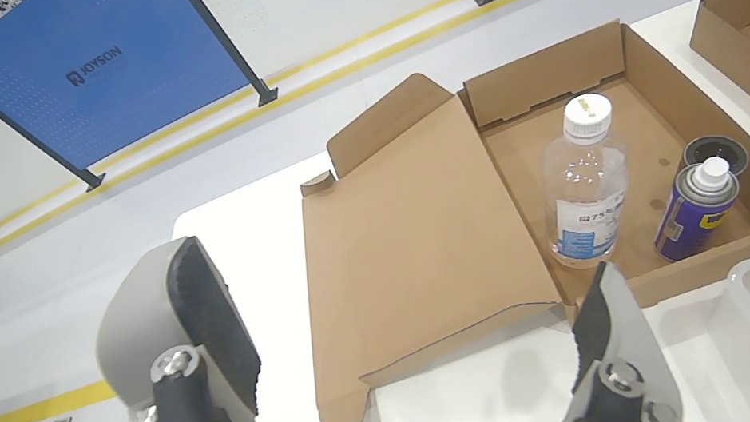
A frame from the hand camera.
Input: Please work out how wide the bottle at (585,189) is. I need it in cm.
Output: 6.1 cm
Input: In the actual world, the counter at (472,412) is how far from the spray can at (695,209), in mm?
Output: 255 mm
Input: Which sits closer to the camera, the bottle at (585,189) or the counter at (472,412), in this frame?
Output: the bottle
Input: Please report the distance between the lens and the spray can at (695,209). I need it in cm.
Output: 29.5 cm
